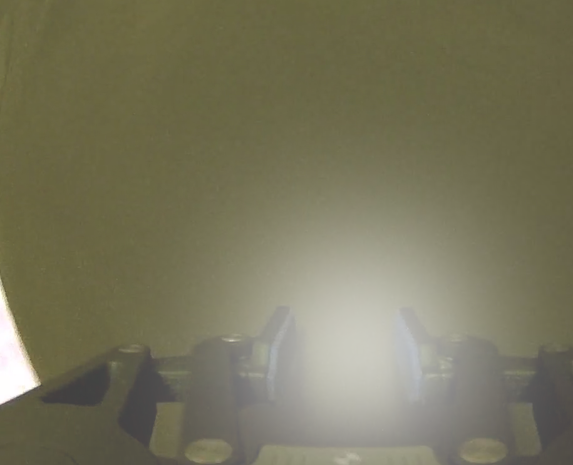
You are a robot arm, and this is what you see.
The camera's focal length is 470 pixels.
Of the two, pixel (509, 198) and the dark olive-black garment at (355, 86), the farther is the dark olive-black garment at (355, 86).
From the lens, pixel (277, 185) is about 19.3 centimeters away.
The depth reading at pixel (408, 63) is 19.5 centimeters.
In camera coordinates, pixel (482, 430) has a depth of 6.4 centimeters.
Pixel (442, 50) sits 19.2 centimeters from the camera.
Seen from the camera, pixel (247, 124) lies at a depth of 20.4 centimeters.
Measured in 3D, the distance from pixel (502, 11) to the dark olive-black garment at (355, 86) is 8.4 centimeters.
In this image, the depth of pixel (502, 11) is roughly 18.9 centimeters.
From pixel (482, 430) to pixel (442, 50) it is 17.6 centimeters.
